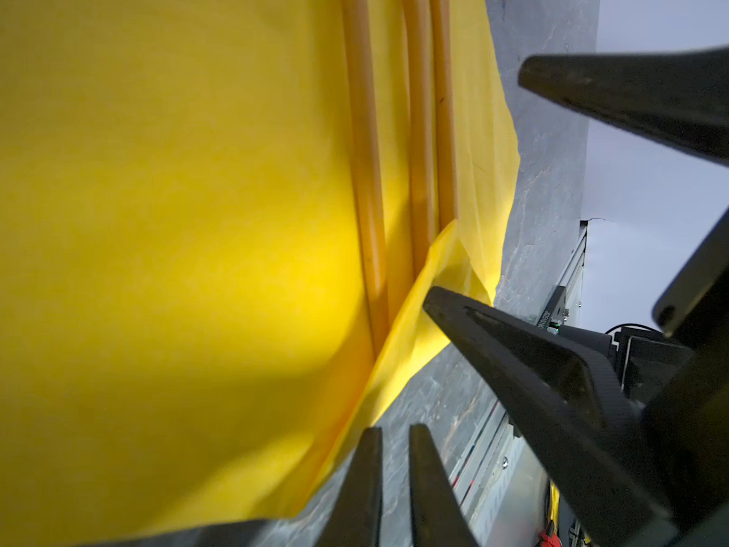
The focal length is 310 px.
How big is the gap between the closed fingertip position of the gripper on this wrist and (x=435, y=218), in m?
0.080

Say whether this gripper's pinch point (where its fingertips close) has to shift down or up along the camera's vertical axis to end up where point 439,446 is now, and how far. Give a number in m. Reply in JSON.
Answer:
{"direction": "down", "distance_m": 0.040}

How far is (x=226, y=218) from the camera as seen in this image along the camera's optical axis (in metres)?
0.067

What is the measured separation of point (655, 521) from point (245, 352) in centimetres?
10.0

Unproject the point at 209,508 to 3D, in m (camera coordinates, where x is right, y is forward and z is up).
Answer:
(-0.035, 0.074, -0.050)

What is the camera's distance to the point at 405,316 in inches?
4.25

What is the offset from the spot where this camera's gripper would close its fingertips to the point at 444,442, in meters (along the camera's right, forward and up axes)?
(0.039, 0.079, -0.041)

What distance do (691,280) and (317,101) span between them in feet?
0.415

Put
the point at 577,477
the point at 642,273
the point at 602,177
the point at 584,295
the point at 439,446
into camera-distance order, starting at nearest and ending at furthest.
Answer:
the point at 577,477 → the point at 439,446 → the point at 602,177 → the point at 642,273 → the point at 584,295

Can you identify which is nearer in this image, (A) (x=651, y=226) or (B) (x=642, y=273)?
(A) (x=651, y=226)

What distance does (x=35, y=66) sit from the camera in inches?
1.84

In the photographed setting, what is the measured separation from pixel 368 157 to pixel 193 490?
87mm

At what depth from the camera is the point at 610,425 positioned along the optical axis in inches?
3.24

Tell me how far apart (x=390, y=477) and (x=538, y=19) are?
0.271 meters

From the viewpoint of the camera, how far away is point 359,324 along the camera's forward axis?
0.103 m

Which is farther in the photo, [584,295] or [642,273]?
[584,295]

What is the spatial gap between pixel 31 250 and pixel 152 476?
44mm

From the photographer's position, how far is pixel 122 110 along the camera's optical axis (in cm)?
5.4

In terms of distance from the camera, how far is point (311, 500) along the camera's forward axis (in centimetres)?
10.2

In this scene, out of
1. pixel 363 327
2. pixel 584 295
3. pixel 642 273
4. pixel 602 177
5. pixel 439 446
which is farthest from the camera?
pixel 584 295

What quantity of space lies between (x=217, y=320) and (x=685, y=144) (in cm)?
12.5

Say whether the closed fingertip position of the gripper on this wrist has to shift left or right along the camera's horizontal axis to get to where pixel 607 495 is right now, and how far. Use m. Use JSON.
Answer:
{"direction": "right", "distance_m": 0.052}

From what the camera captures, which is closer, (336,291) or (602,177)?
(336,291)

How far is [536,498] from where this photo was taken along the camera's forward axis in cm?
43.7

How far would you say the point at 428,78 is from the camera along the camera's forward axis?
0.353 feet

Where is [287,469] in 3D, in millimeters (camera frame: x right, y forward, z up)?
(-21, 89, -51)

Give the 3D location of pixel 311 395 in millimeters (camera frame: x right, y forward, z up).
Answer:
(-15, 92, -33)
